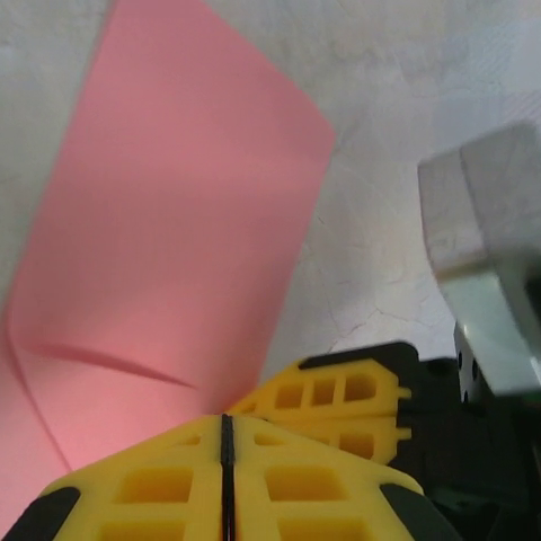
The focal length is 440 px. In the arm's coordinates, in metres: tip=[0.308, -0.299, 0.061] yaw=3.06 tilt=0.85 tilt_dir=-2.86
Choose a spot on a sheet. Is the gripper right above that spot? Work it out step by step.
Sheet: at (162, 237)
Spot straight below the gripper: (112, 381)
Offset right in the picture ≈ 0.018 m
Offset up in the picture ≈ 0.039 m
Picture right, in the arm's axes = (cos(yaw), sin(yaw)) = (cos(3.06), sin(3.06)) = (-0.997, 0.082)
Picture up, in the arm's axes = (-sin(yaw), cos(yaw)) = (-0.082, -0.997)
Move = offset right × picture right + offset up × picture up = 0.018 × (-0.997, 0.082) + 0.039 × (-0.082, -0.997) = (-0.021, -0.037) m
New position = tip + move = (0.308, -0.299) + (-0.021, -0.037) = (0.287, -0.336) m
Distance to move = √((-0.021)² + (-0.037)²) = 0.043 m
Lined up (within 0.02 m)? 0.043 ≥ 0.02, so no
